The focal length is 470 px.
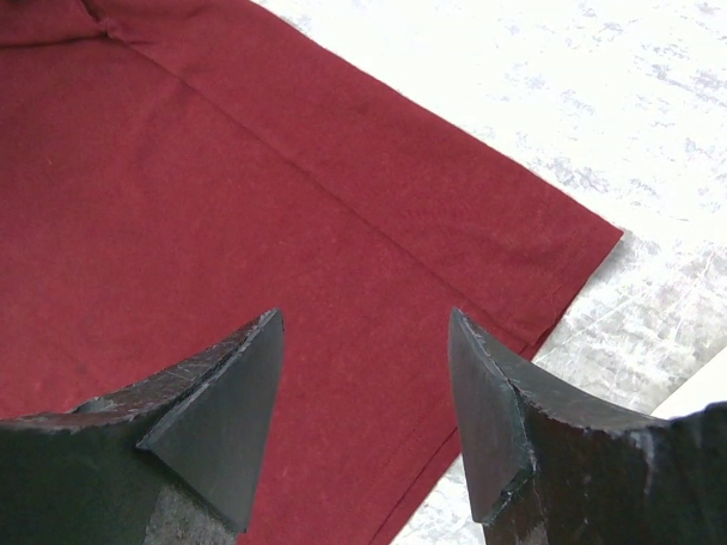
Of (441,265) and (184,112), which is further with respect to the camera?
(184,112)

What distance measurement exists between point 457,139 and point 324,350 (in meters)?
0.15

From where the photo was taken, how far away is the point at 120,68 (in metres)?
0.34

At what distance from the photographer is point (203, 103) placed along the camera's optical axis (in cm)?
32.6

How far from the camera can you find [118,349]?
1.087 feet

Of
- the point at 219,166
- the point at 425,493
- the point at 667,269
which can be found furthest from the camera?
the point at 219,166

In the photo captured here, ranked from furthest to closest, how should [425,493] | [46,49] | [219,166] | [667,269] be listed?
[46,49] > [219,166] > [425,493] > [667,269]

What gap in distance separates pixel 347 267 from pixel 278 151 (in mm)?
91

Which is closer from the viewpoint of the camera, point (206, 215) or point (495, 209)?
point (495, 209)

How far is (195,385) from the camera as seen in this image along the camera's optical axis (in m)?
0.09

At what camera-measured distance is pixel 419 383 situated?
0.930 feet

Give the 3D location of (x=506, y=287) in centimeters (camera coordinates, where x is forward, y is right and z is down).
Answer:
(27.3, 8.4, 0.9)

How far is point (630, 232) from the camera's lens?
0.863 ft

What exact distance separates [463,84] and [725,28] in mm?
150

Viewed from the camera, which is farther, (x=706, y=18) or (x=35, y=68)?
(x=35, y=68)

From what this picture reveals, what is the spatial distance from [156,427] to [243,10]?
12.66 inches

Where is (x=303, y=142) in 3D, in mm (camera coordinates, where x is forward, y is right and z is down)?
(306, -39, -85)

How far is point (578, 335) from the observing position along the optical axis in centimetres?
26.6

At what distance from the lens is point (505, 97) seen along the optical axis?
0.28 m

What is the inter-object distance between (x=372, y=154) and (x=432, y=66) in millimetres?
69

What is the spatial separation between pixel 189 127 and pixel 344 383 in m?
0.20

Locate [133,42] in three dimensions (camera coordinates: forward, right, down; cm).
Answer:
(33.8, -16.5, -16.6)

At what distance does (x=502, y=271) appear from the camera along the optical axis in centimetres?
27.4
